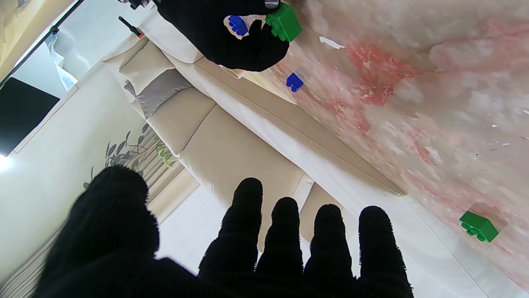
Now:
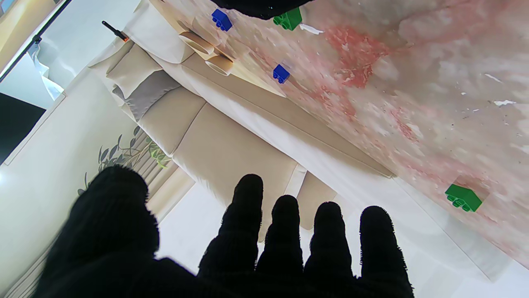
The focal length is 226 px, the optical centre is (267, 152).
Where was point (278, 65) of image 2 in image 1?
[292, 74]
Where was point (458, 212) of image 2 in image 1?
[471, 239]
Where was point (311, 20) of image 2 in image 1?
[333, 34]
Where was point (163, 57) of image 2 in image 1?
[176, 56]
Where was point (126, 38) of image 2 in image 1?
[141, 34]
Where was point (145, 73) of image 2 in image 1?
[157, 70]
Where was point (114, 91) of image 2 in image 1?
[125, 86]
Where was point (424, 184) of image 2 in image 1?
[436, 206]
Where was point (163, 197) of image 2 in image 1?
[167, 197]
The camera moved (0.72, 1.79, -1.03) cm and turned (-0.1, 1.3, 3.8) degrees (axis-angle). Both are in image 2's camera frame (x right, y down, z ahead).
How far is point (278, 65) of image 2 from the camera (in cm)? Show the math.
Same point in image 1: (292, 74)
Lens distortion: small
Without the rotation = (292, 74) rotated by (0.1, -1.3, -3.8) degrees = (282, 72)
Shift in y = 72 - 65 = 7 px, too small to triangulate
Depth by eye ~ 46.1 cm
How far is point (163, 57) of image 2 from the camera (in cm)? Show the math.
Same point in image 1: (176, 56)
Lens distortion: small
Without the rotation = (176, 56) rotated by (0.1, -1.3, -3.8) degrees = (164, 61)
Shift in y = 61 - 57 = 4 px, too small to triangulate
Depth by eye ~ 84.0 cm
